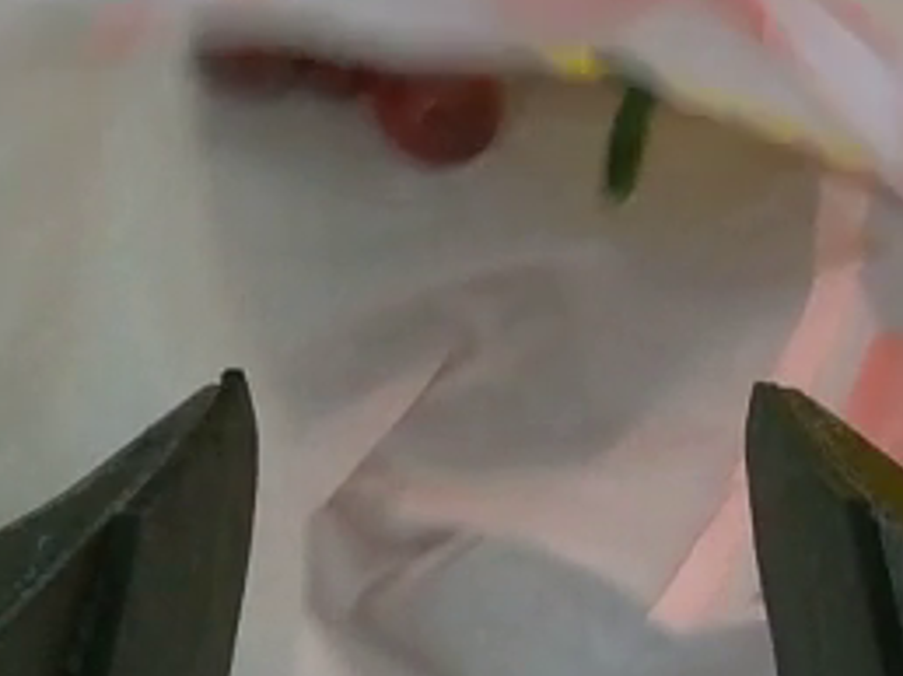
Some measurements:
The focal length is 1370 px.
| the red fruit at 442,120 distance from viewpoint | 23 centimetres |
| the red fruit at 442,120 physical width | 2 centimetres |
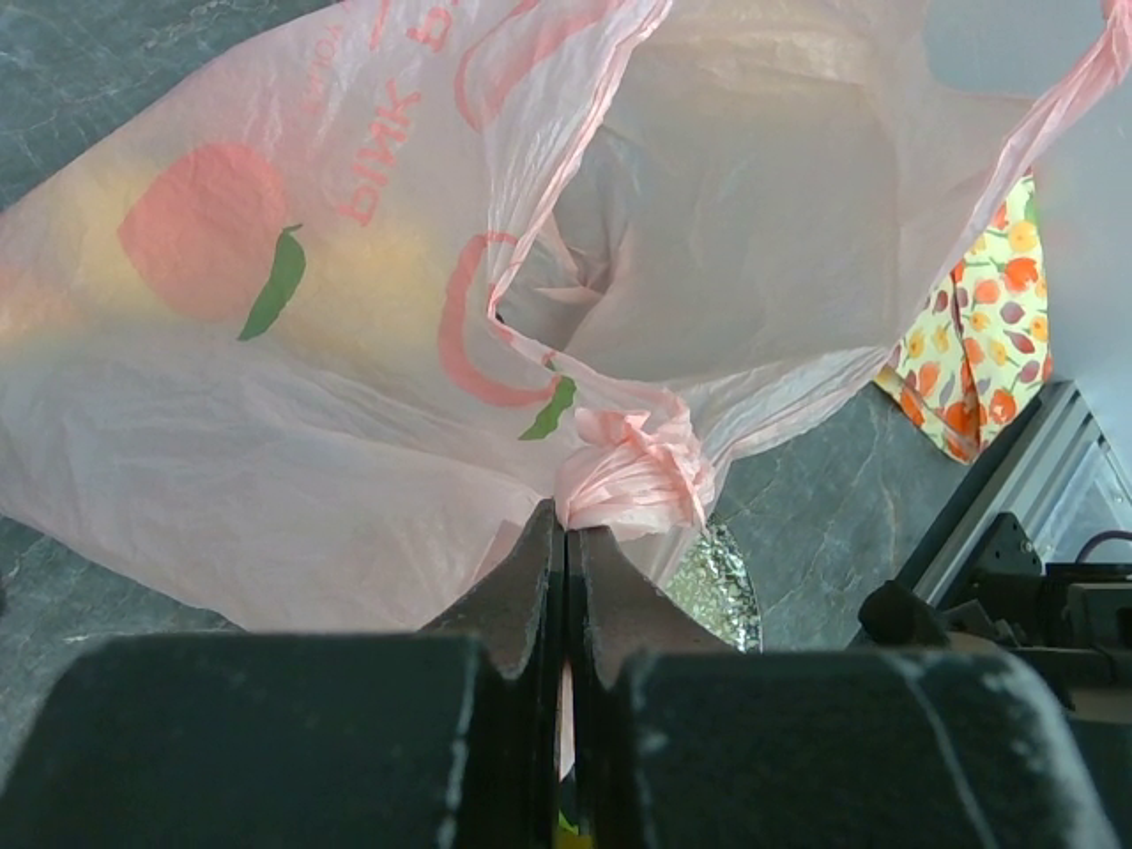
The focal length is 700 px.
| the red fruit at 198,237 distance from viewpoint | 27 centimetres |
